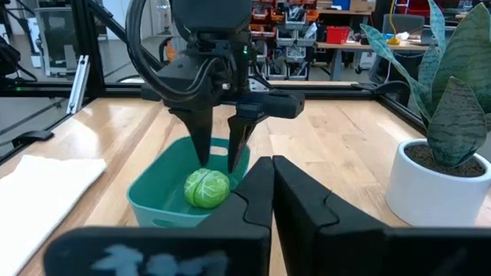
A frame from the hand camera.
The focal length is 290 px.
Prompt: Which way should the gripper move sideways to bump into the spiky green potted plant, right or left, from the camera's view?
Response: Right

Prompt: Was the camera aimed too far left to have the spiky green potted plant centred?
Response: Yes

